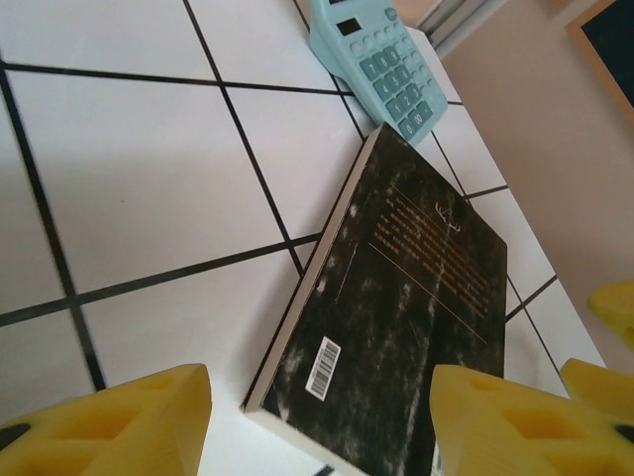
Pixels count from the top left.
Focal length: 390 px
The sideways direction that takes the gripper toward the black book at x=406, y=317 is right.
the on-screen vertical direction for getting the light-blue calculator at x=381, y=59 to the black book at x=406, y=317 is down
Sideways direction for the light-blue calculator at x=381, y=59 to reach alignment with the gripper, in image terms: left.
